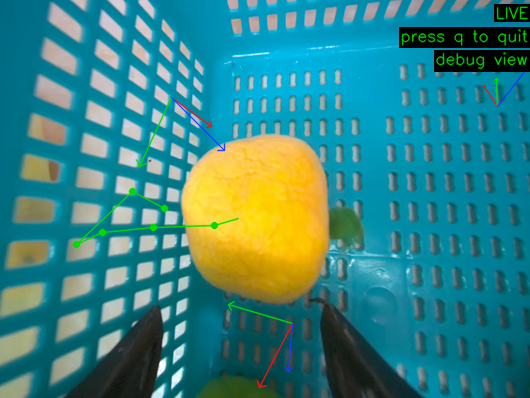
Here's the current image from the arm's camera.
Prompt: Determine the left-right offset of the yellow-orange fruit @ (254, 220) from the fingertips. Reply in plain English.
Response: The left-right offset of the yellow-orange fruit @ (254, 220) with respect to the end effector is 0.6 centimeters right.

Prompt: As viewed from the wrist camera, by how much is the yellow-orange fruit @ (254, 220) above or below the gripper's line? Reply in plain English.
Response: The tool-frame vertical offset from the gripper line to the yellow-orange fruit @ (254, 220) comes out to 4.8 centimeters up.

